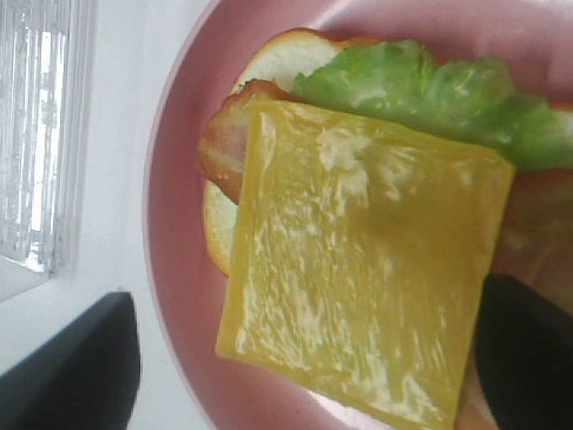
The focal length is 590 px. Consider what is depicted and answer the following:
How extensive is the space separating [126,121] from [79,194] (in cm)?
4.7

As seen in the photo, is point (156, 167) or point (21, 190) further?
point (21, 190)

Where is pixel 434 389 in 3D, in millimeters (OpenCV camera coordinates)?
(42, 49, 169)

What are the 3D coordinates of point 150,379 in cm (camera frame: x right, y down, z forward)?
(-6.1, 7.3, 27.2)

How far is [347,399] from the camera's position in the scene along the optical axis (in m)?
0.187

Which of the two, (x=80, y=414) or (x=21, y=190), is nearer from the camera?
(x=80, y=414)

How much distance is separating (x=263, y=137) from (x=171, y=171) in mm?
48

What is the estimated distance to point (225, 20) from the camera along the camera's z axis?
0.626ft

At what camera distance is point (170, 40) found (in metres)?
0.240

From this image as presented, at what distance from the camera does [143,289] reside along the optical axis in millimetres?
265

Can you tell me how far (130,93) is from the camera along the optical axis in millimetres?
253

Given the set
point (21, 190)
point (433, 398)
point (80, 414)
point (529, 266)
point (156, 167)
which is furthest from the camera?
point (21, 190)

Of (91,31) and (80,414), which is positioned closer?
(80,414)

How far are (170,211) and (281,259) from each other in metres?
0.053

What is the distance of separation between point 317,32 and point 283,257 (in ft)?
0.236

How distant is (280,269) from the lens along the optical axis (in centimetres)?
18.9

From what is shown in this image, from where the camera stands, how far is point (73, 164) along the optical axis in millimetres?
278

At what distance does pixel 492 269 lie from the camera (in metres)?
0.155

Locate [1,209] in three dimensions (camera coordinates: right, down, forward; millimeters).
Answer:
(-147, -3, 310)

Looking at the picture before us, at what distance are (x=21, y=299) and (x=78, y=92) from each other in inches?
4.70

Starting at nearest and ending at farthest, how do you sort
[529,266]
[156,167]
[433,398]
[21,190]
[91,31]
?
[529,266] → [433,398] → [156,167] → [91,31] → [21,190]

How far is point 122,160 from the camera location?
0.856 feet

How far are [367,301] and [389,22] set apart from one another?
0.086 metres
